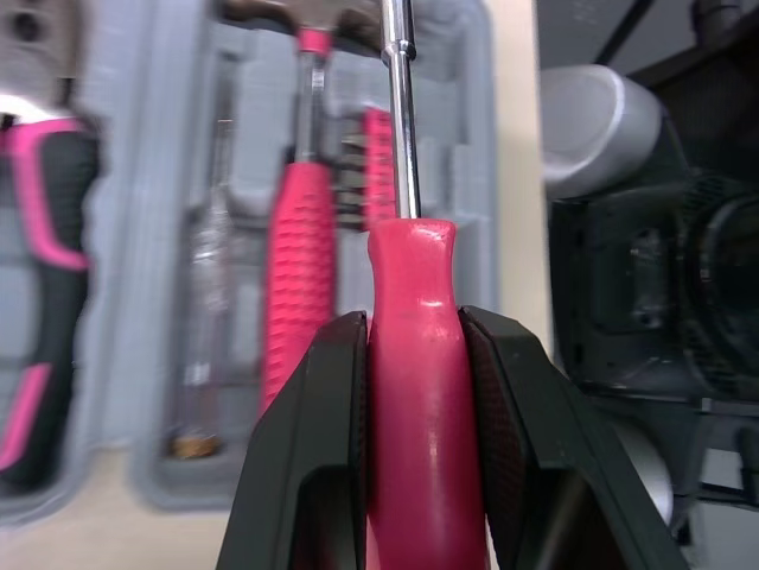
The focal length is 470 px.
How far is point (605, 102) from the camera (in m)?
0.32
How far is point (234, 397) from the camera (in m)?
0.14
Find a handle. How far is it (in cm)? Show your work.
Location: (53, 157)
Endpoints: (44, 474), (54, 120)
Span in pixels = √((54 - 44)² + (474 - 120)²) = 354 px
Physical span ≈ 9.6 cm
Depth = focal length × physical span / span in pixels = 470 × 9.6 / 354 = 12.7 cm
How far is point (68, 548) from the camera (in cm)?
12.6
